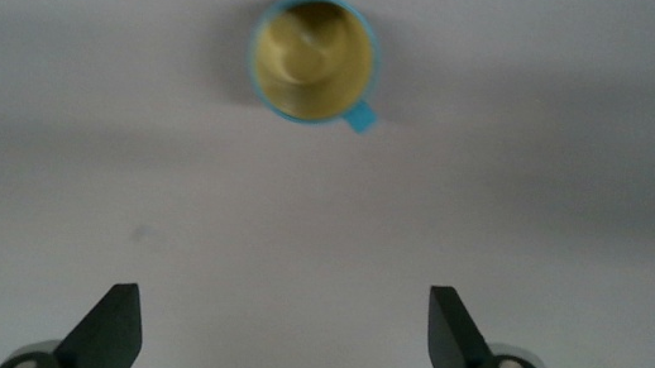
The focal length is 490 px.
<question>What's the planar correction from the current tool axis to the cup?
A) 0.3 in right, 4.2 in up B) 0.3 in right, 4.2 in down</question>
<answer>A) 0.3 in right, 4.2 in up</answer>
